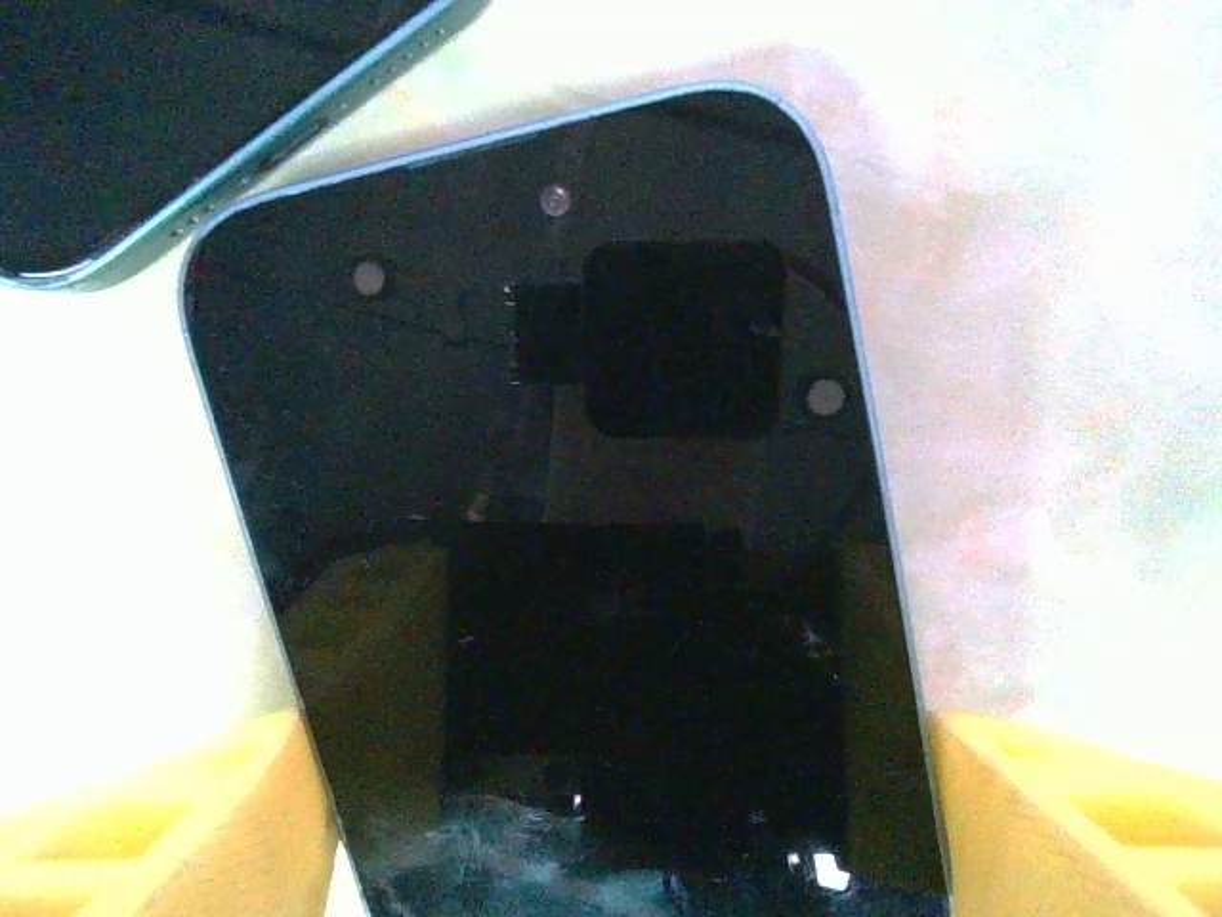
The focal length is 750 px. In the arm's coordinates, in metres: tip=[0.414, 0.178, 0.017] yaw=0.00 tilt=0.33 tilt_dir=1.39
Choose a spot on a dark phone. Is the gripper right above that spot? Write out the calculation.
Dark phone: at (575, 575)
Where the gripper would land: (630, 751)
Gap right in the picture ≈ -0.006 m
Gap up in the picture ≈ 0.024 m
Picture right, in the arm's axes = (cos(yaw), sin(yaw)) = (cos(0.00), sin(0.00)) = (1.000, 0.000)
Picture up, in the arm's axes = (-sin(yaw), cos(yaw)) = (0.000, 1.000)
Move = gap right * picture right + gap up * picture up = -0.006 * (1.000, 0.000) + 0.024 * (0.000, 1.000) = (-0.006, 0.024) m
Goal = tip + move = (0.414, 0.178) + (-0.006, 0.024) = (0.408, 0.202) m
Distance to move = sqrt((-0.006)^2 + 0.024^2) = 0.025 m
Lined up (within 0.02 m)? 0.025 >= 0.02, so no
